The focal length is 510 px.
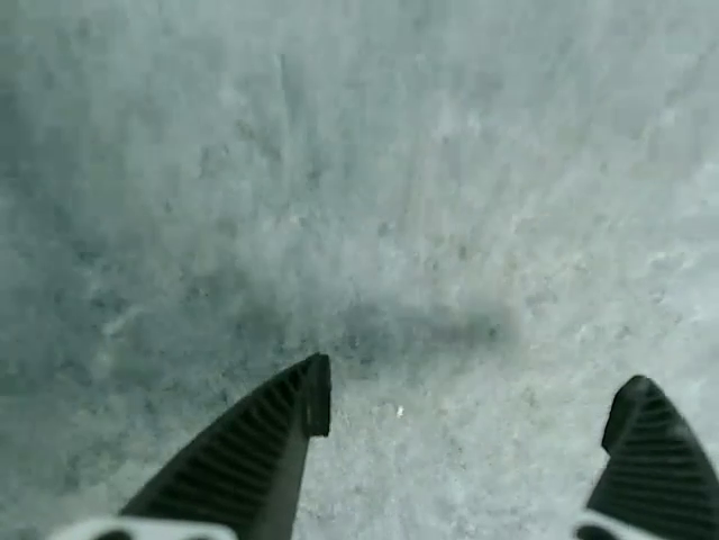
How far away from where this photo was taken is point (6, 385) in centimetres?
14.4

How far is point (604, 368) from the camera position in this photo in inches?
5.81

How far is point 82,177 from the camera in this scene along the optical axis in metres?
0.137

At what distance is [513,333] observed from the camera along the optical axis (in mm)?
145

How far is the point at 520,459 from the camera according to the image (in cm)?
15.1

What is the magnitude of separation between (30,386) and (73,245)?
43mm

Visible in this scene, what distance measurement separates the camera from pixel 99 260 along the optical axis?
14.0 centimetres

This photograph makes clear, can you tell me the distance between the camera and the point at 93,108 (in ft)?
0.445

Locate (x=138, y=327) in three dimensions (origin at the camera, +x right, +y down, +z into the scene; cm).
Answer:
(-6.6, 1.6, 14.3)

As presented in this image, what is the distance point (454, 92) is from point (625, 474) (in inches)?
3.90

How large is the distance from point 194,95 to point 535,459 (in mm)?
141

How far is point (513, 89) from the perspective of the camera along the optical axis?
137 mm

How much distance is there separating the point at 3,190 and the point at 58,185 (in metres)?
0.015

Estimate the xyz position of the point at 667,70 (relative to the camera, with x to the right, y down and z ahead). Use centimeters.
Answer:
(8.0, -5.4, 13.7)

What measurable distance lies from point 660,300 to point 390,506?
99 mm

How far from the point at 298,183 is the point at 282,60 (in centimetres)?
3.3

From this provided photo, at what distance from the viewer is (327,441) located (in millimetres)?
149

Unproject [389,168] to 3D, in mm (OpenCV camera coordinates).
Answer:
(4, -28, 139)
